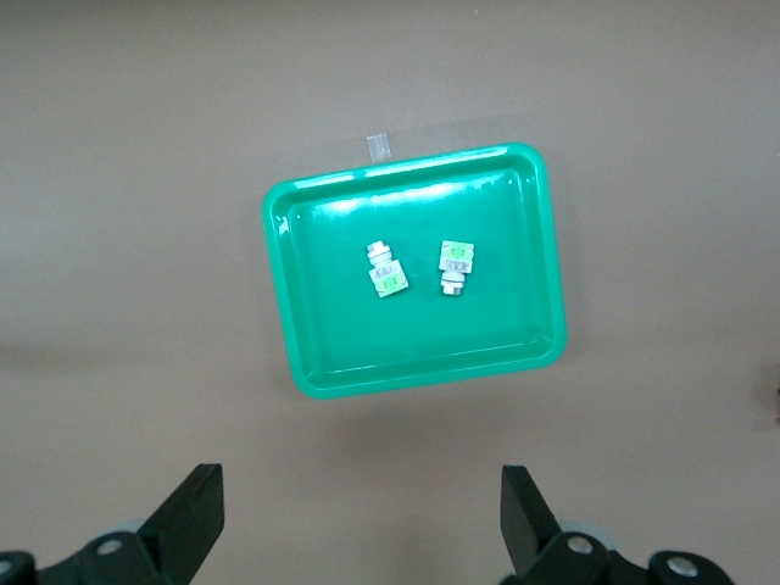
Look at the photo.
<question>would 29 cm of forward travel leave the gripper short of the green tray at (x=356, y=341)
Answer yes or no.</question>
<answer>Yes</answer>
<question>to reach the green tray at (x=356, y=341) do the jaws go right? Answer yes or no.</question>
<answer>No</answer>
